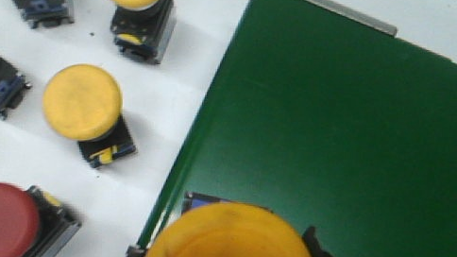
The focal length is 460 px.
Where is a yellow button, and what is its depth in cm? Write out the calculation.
Position in the image: (81, 97)
Edges: (42, 102), (121, 102)
Span in the image = 121 - 42 = 79 px
True span ~ 3.7 cm
Depth = focal length * true span / span in the image = 460 * 3.7 / 79 = 21.5 cm
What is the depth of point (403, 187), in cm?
23.1
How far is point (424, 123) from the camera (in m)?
0.238
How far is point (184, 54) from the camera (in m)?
0.312
